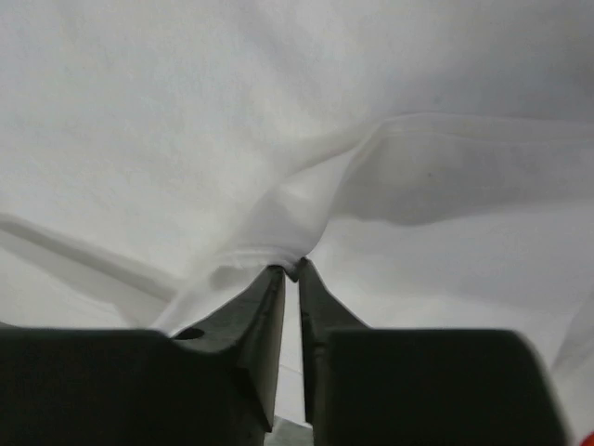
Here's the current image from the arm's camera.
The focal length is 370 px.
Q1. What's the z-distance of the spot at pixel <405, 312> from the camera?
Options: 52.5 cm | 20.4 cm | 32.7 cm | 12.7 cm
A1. 20.4 cm

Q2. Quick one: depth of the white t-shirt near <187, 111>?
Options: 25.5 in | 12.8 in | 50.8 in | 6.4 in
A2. 6.4 in

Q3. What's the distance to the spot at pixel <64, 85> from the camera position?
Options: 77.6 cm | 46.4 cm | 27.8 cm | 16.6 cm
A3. 16.6 cm

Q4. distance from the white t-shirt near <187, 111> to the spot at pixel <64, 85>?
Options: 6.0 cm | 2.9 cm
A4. 6.0 cm

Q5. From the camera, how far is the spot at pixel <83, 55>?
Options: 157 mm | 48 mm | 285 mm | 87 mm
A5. 157 mm

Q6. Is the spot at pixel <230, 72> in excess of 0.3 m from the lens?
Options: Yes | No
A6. No

